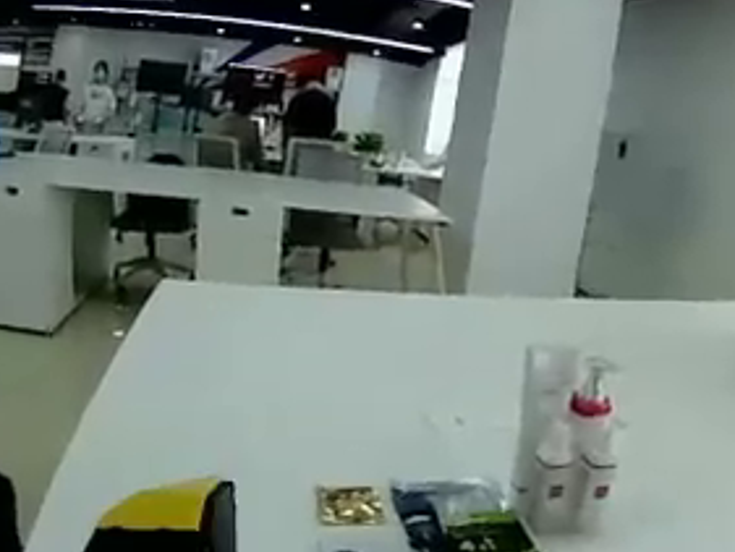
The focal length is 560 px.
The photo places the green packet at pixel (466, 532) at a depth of 0.48 m.
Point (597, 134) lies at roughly 2.86 m from the camera.
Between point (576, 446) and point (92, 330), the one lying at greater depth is point (92, 330).
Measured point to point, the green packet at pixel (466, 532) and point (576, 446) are 0.13 m apart.
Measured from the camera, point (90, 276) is 2.98 m away.
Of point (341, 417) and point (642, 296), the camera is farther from point (642, 296).
